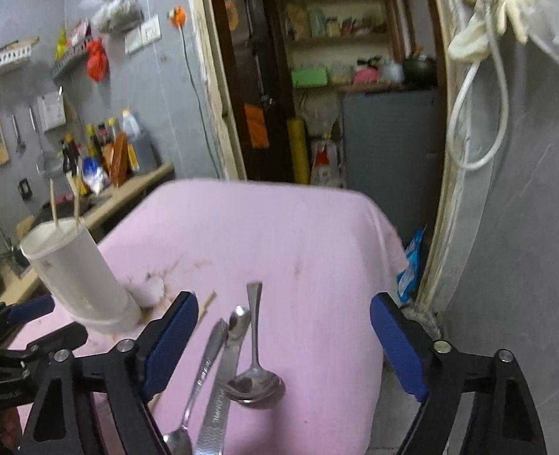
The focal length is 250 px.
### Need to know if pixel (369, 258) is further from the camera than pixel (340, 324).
Yes.

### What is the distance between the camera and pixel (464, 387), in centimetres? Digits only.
4.9

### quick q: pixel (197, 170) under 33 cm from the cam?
No.

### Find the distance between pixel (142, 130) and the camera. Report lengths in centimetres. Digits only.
75.7

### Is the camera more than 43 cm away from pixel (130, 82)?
Yes.

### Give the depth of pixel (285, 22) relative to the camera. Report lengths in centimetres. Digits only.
139.2

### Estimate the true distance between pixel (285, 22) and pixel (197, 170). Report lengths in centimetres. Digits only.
147.1

